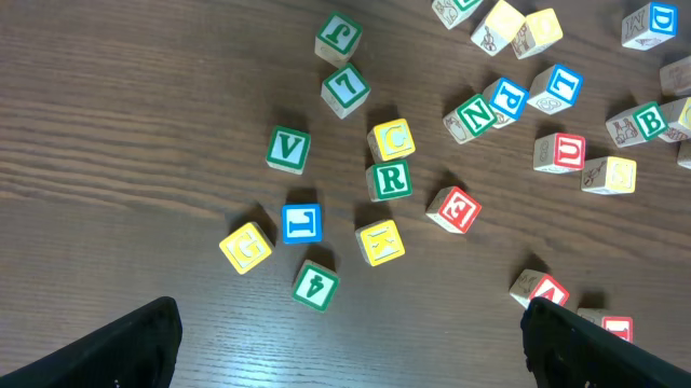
> Side offset from my fingertips to the cube near (x=245, y=246)?
Left by 7.9 cm.
> How much more must the gripper move forward for its fingers to be level with the cube near (x=245, y=246)?
15.4 cm.
